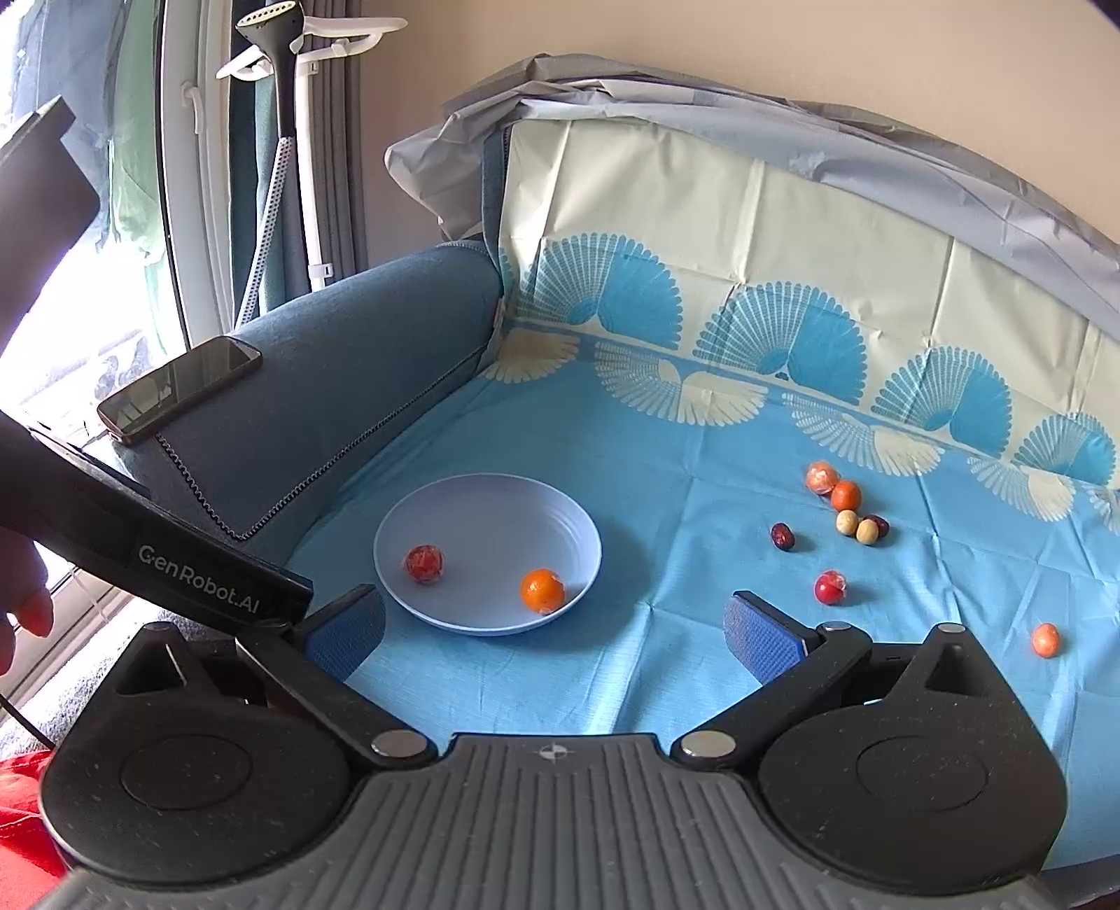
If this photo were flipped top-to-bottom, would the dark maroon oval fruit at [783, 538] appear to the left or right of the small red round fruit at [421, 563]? right
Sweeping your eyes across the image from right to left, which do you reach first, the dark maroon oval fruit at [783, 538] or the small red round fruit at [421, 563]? the dark maroon oval fruit
